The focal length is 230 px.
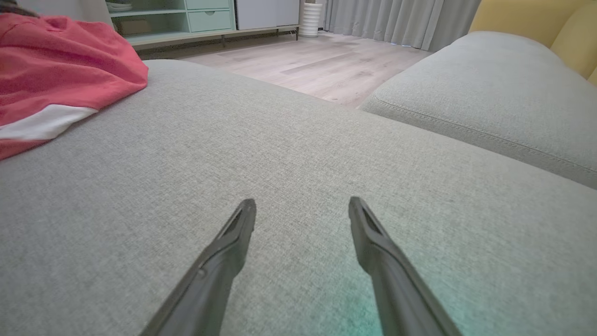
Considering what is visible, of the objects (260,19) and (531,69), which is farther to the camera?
(260,19)

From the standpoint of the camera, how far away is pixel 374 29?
306.7 cm

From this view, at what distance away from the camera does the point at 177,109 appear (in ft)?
0.804

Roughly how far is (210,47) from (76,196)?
2.603 metres

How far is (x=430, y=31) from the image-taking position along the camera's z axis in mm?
2691

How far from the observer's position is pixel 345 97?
4.561ft

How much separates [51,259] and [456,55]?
3.251ft

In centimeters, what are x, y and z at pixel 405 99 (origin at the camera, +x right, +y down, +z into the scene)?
(20.4, -16.7, 43.6)

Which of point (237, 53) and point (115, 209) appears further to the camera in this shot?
point (237, 53)

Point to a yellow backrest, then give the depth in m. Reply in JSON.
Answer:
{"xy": [531, 18], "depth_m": 1.649}

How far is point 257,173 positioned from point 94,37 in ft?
1.000

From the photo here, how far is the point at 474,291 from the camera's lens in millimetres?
109

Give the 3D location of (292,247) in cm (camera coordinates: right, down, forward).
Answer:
(-0.4, 3.3, 12.3)

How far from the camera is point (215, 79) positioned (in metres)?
0.333

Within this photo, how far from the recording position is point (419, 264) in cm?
11.8

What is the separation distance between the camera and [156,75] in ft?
1.107

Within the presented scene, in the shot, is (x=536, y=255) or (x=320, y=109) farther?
(x=320, y=109)

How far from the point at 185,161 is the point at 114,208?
56 millimetres
